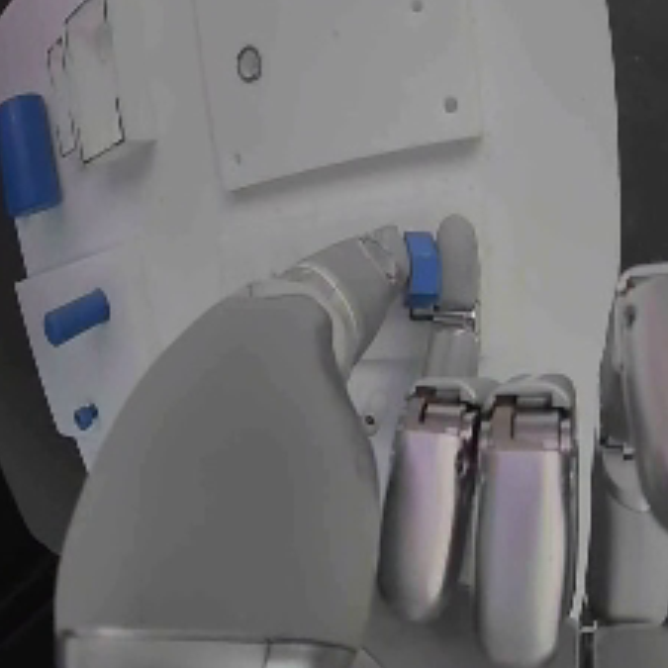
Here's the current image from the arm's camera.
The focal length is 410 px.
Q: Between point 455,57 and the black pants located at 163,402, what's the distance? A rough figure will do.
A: I can't find the black pants in this picture.
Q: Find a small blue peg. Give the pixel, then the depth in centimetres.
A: 420,268, 13 centimeters
